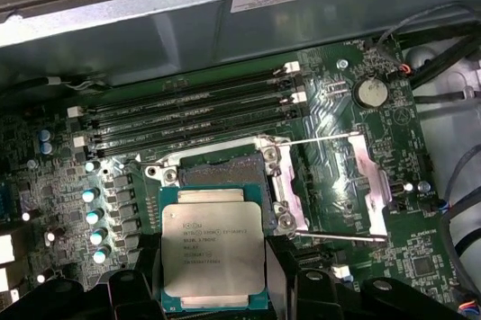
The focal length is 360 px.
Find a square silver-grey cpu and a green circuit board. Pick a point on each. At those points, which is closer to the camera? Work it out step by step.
Square silver-grey cpu: at (213, 240), depth ≈ 14.5 cm
Green circuit board: at (119, 129), depth ≈ 24.9 cm
Compare the depths: 14.5 < 24.9
Answer: square silver-grey cpu
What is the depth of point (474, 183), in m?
0.254
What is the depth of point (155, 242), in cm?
14.2
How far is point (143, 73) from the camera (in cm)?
22.7
